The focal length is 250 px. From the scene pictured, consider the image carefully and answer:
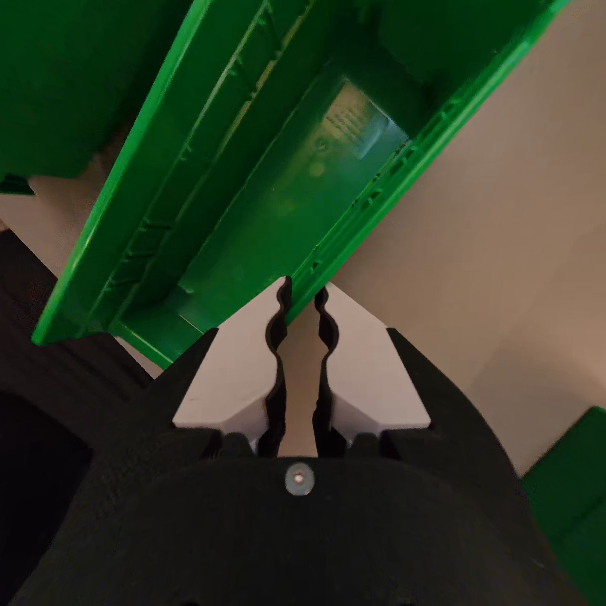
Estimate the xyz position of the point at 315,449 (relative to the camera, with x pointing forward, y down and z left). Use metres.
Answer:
(0.267, 0.154, -0.013)

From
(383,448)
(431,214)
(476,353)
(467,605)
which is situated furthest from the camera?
(476,353)

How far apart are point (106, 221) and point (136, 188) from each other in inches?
0.86

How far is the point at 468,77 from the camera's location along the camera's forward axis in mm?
138

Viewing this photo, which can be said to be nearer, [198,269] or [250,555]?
[250,555]

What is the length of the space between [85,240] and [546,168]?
0.950ft

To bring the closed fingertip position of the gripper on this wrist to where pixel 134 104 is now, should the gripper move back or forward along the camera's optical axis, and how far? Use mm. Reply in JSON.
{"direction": "forward", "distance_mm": 47}

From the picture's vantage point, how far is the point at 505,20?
0.351ft

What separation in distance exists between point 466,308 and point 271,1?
0.22 m

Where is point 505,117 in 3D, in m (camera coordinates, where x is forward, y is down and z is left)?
(0.173, -0.126, -0.138)

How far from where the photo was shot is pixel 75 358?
291 mm

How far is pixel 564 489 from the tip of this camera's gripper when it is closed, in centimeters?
27.0

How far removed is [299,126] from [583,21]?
182 millimetres

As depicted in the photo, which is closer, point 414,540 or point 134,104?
point 414,540

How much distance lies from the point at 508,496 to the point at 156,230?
192mm

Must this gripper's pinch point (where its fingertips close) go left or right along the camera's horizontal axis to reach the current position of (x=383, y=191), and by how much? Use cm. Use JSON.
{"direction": "right", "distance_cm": 3.9}

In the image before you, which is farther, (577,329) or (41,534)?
(41,534)

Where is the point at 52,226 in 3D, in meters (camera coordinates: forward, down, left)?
(0.242, -0.073, 0.239)

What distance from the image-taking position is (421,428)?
0.06 metres

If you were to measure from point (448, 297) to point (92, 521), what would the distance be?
231 mm

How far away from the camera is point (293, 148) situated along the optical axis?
18.8 cm

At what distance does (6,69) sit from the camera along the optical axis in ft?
0.43

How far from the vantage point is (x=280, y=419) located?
25.9 centimetres

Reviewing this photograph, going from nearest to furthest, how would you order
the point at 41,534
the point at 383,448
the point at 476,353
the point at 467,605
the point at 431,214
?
1. the point at 467,605
2. the point at 383,448
3. the point at 431,214
4. the point at 476,353
5. the point at 41,534

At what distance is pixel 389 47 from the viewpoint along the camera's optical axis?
16.2 centimetres

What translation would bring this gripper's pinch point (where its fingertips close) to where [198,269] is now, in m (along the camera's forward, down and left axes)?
(0.071, -0.014, 0.092)

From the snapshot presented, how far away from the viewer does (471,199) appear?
0.19m
